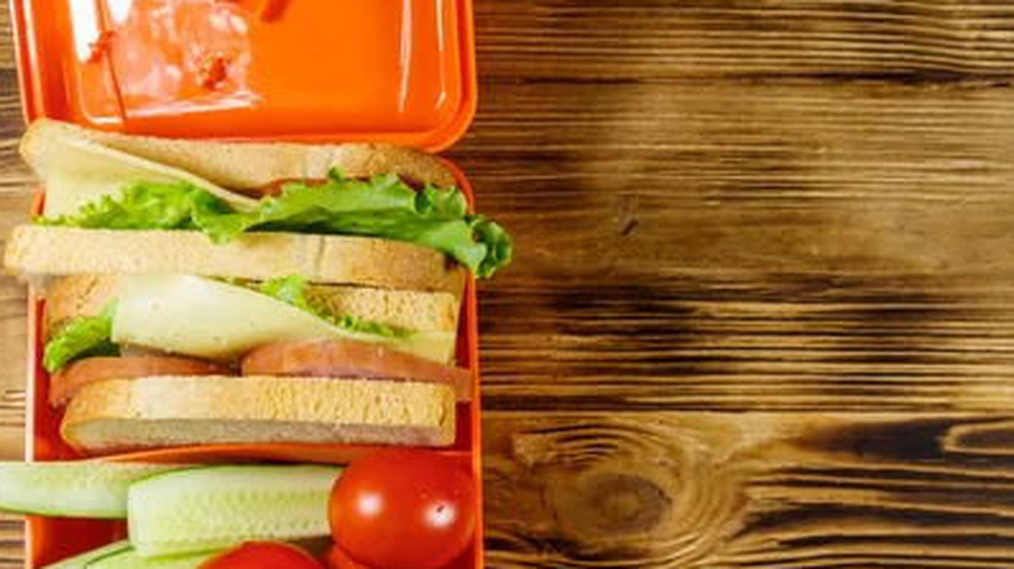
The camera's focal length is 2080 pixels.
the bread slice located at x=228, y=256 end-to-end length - 12.3 centimetres.
